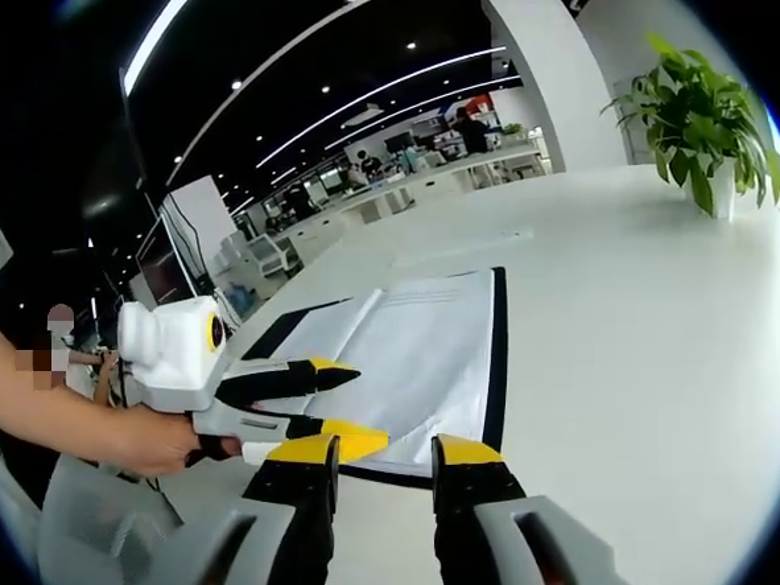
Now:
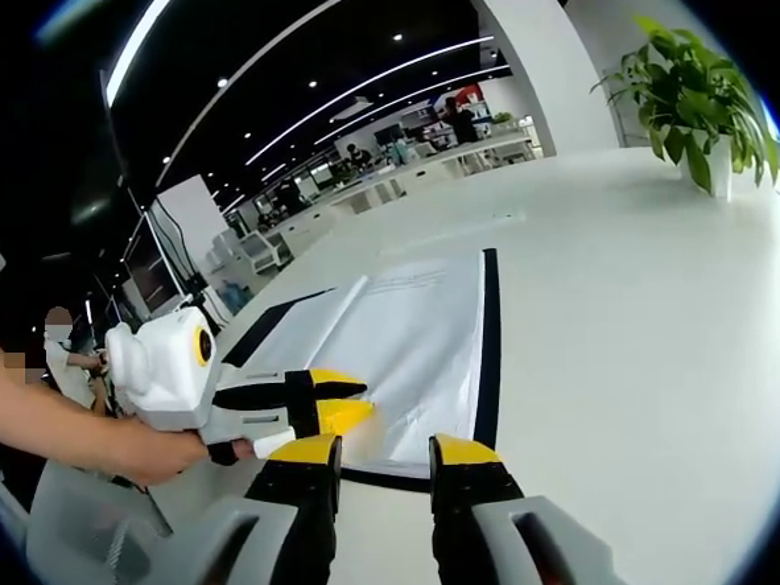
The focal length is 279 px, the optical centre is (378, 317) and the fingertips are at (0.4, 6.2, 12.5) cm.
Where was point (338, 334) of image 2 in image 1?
[354, 343]
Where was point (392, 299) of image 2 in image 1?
[406, 312]
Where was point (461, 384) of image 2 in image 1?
[473, 395]
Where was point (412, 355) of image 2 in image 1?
[424, 366]
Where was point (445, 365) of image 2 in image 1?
[457, 376]
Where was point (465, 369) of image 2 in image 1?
[475, 380]
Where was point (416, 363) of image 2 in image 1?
[428, 374]
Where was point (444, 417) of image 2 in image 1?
[455, 424]
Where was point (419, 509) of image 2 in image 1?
[421, 507]
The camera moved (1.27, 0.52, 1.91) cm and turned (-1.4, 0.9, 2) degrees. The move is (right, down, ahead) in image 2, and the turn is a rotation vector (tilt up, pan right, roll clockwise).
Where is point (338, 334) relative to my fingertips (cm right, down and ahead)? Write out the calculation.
Match in image 1: (354, 343)
Lens distortion: small
Corrected for the turn = (354, 343) rotated by (1.4, -0.9, -2) degrees = (350, 337)
Disparity in x = 350 - 338 = 12 px
Pixels from centre = 350 - 378 = -28 px
Depth = (focal length × move right - pixels from centre × move ahead) / disparity = (279 × 1.27 - (-28) × 1.91) / 12 = (354.33 - (-53.48)) / 12 = 407.81 / 12 = 34.0 cm
Right of the camera = (x - centre x) × depth / focal length = (338 - 378) × 34.0 / 279 = -4.9 cm
Down from the camera = (y - centre y) × depth / focal length = (334 - 317) × 34.0 / 279 = 2.1 cm
From the fingertips = (right, down, depth) - fingertips = (-4.9, 2.1, 34.0) - (0.4, 6.2, 12.5) = (-5.3, -4.1, 21.5) cm
If I closed now, would that point be between the fingertips? no
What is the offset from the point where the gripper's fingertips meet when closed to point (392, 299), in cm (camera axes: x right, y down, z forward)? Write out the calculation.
Match in image 1: (406, 312)
Lens distortion: small
Corrected for the turn = (406, 312) rotated by (1.4, -0.9, -2) degrees = (401, 304)
Disparity in x = 401 - 392 = 9 px, too small to triangulate
Depth by eye ≈ 34.4 cm
Right of the camera = (x - centre x) × depth / focal length = (392 - 378) × 34.4 / 279 = 1.7 cm
Down from the camera = (y - centre y) × depth / focal length = (299 - 317) × 34.4 / 279 = -2.2 cm
From the fingertips = (right, down, depth) - fingertips = (1.7, -2.2, 34.4) - (0.4, 6.2, 12.5) = (1.3, -8.4, 21.9) cm
If I closed now, would that point be between the fingertips? no
